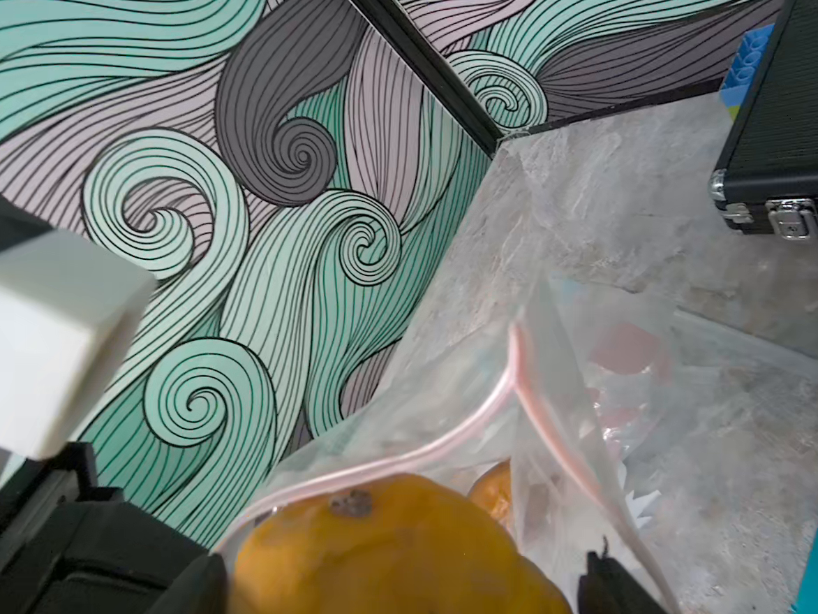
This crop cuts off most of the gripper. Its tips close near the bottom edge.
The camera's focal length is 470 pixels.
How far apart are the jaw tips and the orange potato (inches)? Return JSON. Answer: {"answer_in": 0.9}
